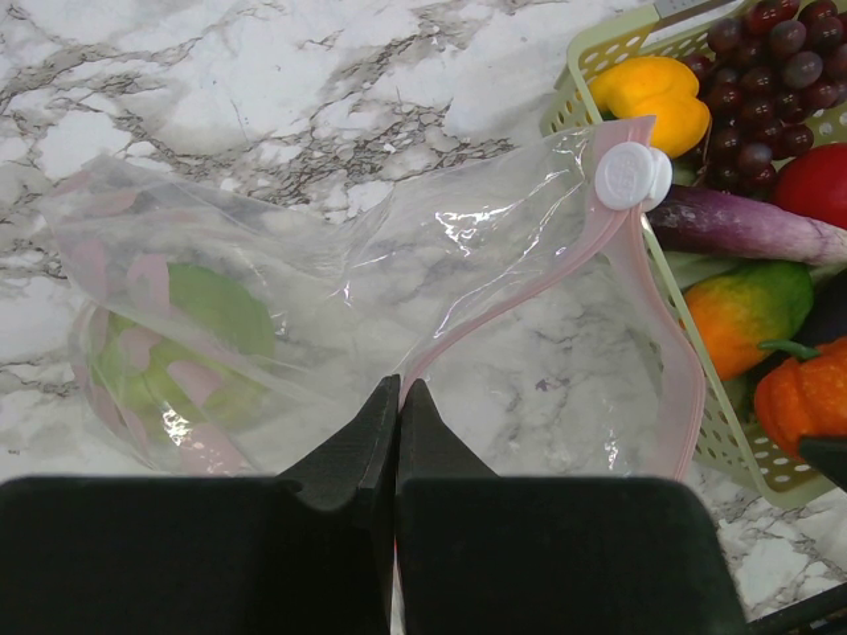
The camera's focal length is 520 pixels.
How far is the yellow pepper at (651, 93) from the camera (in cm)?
33.6
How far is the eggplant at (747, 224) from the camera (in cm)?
32.3
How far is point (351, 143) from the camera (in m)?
0.358
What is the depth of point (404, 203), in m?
0.357
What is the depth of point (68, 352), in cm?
32.8
